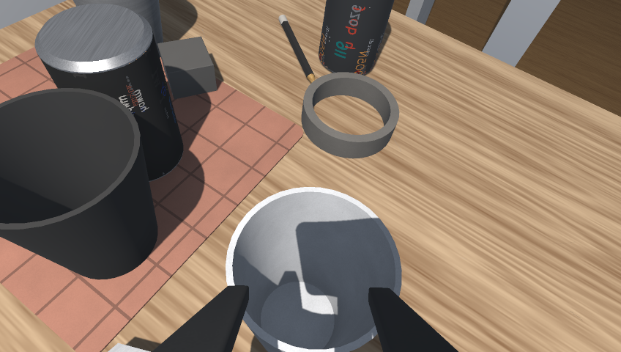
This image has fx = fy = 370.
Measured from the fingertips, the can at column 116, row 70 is 17.9 cm away.
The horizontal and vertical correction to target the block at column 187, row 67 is 11.4 cm left and 10.1 cm up.
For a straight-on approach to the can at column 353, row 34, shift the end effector 4.2 cm right and 13.6 cm up.
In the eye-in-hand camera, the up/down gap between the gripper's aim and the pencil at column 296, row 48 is 13.1 cm up.
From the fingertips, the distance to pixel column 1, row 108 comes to 20.5 cm.
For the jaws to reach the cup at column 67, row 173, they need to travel 16.6 cm left, 1.8 cm up and 14.0 cm forward.
